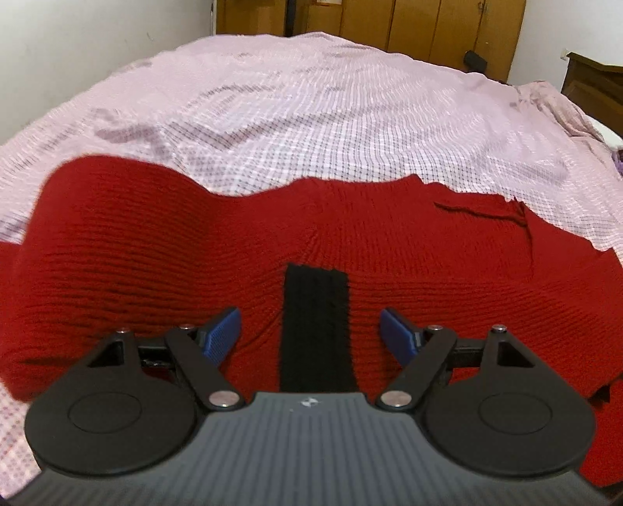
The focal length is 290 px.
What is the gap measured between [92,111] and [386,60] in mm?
940

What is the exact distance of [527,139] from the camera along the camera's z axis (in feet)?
1.562

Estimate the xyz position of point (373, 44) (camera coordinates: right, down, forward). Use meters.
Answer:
(0.544, -1.795, 2.114)

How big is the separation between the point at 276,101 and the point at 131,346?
0.417 metres

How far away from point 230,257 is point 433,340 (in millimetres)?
143

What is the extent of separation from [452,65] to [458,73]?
149.0 centimetres

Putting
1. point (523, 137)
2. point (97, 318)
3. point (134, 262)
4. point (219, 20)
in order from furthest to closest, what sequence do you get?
point (219, 20) → point (523, 137) → point (134, 262) → point (97, 318)

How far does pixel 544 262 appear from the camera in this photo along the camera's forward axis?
0.227m

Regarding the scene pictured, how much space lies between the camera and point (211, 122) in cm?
32.8

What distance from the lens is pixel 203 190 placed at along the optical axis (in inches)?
7.95

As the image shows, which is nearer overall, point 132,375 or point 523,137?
point 132,375

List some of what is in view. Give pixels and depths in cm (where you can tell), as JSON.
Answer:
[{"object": "bed sheet", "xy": [312, 117], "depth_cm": 36.5}, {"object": "red knit garment", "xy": [164, 265], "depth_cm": 13.3}, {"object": "black strip", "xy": [315, 331]}]

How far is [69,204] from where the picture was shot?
0.108 metres

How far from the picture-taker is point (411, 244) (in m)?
0.223

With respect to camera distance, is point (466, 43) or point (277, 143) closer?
point (277, 143)

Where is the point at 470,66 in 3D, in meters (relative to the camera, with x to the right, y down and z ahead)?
(1.456, -1.647, 2.017)

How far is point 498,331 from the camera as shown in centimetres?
8.9

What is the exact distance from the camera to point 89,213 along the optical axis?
11.0 centimetres
